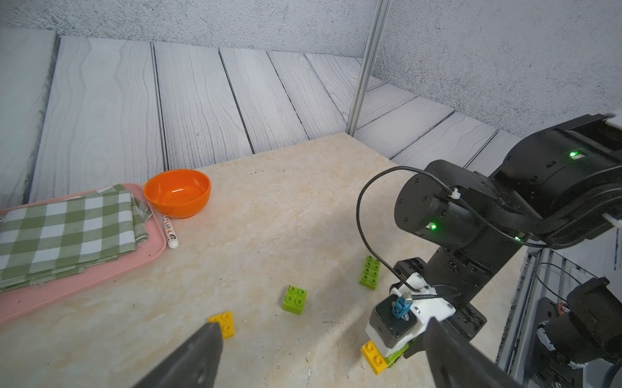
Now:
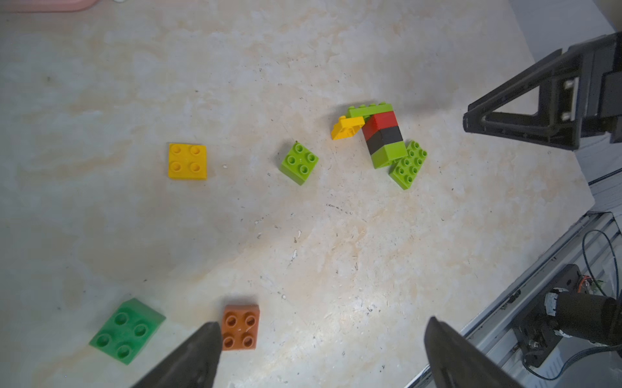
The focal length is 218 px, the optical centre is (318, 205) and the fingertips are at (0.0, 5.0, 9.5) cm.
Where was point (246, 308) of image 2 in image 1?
out of view
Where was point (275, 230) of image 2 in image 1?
[289, 357]
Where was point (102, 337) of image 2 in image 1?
out of view
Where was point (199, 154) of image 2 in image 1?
[228, 317]
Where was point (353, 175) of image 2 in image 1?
[335, 293]
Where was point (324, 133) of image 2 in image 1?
[306, 274]
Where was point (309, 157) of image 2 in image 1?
[300, 292]
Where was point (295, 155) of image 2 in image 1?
[290, 294]
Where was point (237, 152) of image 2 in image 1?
[252, 308]
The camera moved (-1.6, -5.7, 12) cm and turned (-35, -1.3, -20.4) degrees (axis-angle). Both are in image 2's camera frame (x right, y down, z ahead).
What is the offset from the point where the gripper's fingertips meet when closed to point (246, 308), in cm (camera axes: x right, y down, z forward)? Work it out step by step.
Match in image 1: out of view, so can't triangulate
Depth: about 20.2 cm
Right of the camera: about -6.7 cm
Down from the camera: about 9.0 cm
From the fingertips = (right, down, depth) - fingertips = (-6.7, 9.0, 20.2) - (0.0, 5.0, 9.5) = (-6.7, 4.0, 10.7) cm
Between the fingers? no
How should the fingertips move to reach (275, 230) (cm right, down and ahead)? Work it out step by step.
Match in image 1: (289, 357)
Lens distortion: small, but non-square pixels can throw off triangulation
Depth: about 23.5 cm
Right of the camera: about -4.7 cm
Down from the camera: about 2.5 cm
From the fingertips = (right, down, depth) - fingertips = (-4.7, 2.5, 23.5) - (0.0, 5.0, 9.5) = (-4.7, -2.5, 14.0) cm
Between the fingers? no
